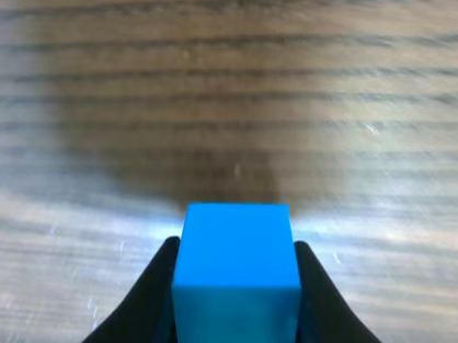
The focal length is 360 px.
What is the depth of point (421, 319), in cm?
13.4
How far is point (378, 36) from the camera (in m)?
0.084
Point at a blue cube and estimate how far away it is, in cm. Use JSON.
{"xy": [235, 288], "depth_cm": 7.0}
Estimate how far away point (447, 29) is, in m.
0.083
